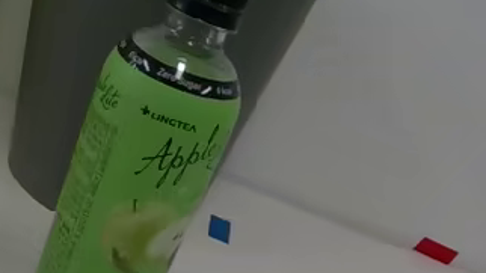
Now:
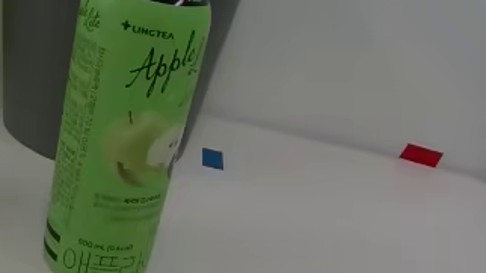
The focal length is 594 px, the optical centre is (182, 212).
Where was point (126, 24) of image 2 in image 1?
[145, 110]
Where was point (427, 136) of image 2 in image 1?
[445, 233]
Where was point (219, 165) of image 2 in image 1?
[225, 238]
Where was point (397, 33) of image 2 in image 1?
[429, 126]
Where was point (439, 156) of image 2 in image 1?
[454, 254]
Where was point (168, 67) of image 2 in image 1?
[184, 159]
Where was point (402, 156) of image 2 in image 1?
[416, 248]
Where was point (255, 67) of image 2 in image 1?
[278, 137]
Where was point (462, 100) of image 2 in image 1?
out of view
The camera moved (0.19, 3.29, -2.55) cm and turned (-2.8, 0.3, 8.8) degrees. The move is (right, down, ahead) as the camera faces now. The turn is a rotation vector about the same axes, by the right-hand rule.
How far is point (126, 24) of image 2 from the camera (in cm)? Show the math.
Same point in image 1: (145, 110)
Lens distortion: small
Without the rotation = (145, 110) rotated by (2.8, -0.3, -8.8) degrees = (124, 87)
Parallax in y = 87 - 24 = 63 px
Pixels from centre = 87 - 212 = -125 px
Depth = (focal length * move down - pixels from centre * move ahead) / parallax = (594 * 3.29 - (-125) * (-2.55)) / 63 = (1954.26 - 318.75) / 63 = 1635.51 / 63 = 26.0 cm
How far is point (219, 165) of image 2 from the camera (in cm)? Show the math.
Same point in image 1: (225, 238)
Lens distortion: small
Without the rotation = (225, 238) rotated by (2.8, -0.3, -8.8) degrees = (223, 202)
Parallax in y = 202 - 165 = 37 px
Pixels from centre = 202 - 212 = -10 px
Depth = (focal length * move down - pixels from centre * move ahead) / parallax = (594 * 3.29 - (-10) * (-2.55)) / 37 = (1954.26 - 25.5) / 37 = 1928.76 / 37 = 52.1 cm
